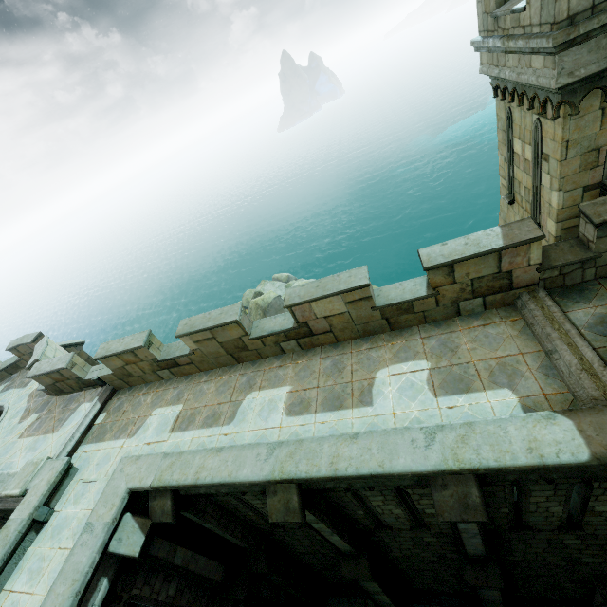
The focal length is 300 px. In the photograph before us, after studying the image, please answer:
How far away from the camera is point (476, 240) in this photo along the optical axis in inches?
264

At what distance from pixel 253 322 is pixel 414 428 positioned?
18.1 feet

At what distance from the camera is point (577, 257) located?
636cm

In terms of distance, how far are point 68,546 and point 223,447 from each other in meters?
4.73

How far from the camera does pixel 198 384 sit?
33.0 feet

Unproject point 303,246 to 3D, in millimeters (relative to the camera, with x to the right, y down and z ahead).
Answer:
(-109, -13211, 69875)

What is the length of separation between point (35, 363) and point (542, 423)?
16.5 m

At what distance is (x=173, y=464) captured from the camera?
23.7ft

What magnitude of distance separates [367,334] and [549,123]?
6070 millimetres

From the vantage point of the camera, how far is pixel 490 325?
7129 mm

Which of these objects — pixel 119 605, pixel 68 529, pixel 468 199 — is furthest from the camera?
pixel 468 199

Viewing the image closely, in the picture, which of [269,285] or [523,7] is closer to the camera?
[523,7]

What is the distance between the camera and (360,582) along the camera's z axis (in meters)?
9.08

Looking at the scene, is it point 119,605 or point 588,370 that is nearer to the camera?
point 588,370

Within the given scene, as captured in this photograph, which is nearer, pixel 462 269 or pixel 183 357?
pixel 462 269

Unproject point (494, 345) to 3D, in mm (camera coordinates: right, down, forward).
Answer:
(4228, 934, 6715)

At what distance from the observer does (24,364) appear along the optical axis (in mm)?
16953

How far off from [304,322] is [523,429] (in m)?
5.21

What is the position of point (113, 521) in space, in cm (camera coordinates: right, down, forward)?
(-427, 489, 681)

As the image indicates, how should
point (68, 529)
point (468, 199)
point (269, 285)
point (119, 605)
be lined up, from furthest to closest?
point (468, 199) > point (269, 285) > point (68, 529) > point (119, 605)

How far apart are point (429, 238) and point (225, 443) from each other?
6178 centimetres

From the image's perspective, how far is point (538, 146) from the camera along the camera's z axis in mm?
7047

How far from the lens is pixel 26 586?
280 inches
